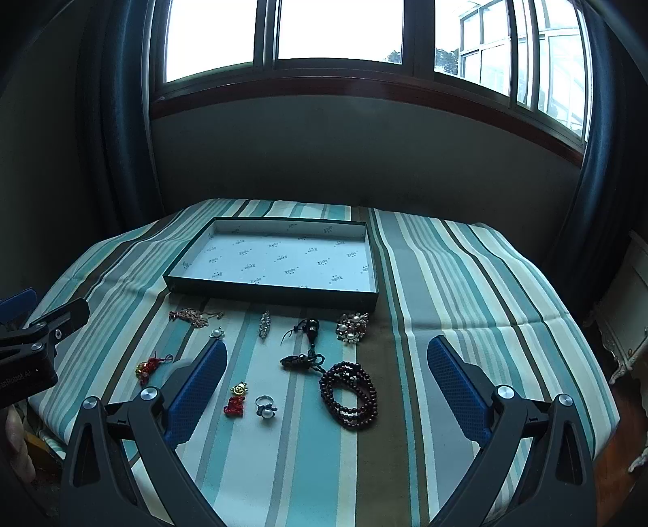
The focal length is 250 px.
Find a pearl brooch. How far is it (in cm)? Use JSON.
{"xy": [352, 322], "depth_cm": 31.1}
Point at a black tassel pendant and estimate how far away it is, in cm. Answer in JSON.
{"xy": [309, 345], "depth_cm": 29.7}
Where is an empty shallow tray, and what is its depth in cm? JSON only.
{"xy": [271, 294], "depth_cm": 33.4}
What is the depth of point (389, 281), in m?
0.401
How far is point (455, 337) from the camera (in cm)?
30.1
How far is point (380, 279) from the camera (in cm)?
40.4
